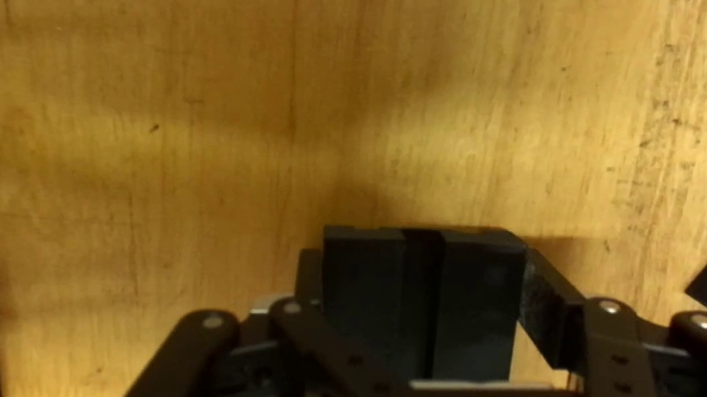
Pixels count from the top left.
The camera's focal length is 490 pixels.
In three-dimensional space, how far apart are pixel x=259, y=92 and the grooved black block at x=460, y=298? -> about 89 mm
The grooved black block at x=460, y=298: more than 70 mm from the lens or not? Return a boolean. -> true
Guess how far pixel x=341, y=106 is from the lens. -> about 156 mm
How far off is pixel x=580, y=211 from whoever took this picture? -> about 169 mm
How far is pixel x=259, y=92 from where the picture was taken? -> about 154 mm
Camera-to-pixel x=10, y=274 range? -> about 163 mm
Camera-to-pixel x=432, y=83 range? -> about 156 mm
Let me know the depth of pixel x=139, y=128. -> about 154 mm
